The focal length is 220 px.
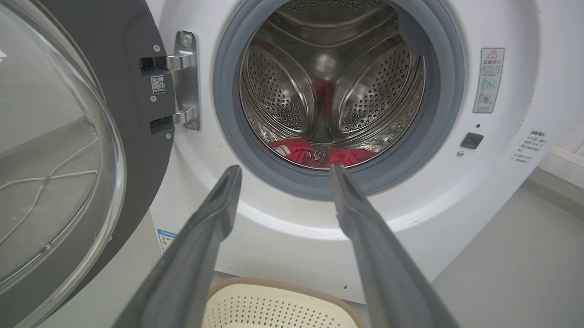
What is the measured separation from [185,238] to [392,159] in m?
0.368

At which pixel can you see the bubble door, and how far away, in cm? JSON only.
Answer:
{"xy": [59, 151], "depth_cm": 21.9}

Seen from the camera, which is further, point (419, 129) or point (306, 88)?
point (306, 88)

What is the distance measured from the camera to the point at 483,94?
0.281 metres

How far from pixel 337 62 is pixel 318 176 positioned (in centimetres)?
38.0

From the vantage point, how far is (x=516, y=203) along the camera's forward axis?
1.061m

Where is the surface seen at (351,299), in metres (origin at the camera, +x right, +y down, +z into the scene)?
(0.146, 0.342, 0.538)

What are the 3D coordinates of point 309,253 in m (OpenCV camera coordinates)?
(0.039, 0.196, 0.462)

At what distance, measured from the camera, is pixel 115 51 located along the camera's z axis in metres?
0.216

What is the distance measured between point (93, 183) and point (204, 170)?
0.568 ft

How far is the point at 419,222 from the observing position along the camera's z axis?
0.379m

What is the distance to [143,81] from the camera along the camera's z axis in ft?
0.828

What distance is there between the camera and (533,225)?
3.101ft

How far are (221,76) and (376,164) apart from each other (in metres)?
0.296

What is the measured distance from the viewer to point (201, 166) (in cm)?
40.2

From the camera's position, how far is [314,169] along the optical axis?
0.476m

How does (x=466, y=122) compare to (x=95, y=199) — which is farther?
(x=466, y=122)

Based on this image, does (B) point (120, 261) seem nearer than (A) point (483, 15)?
No
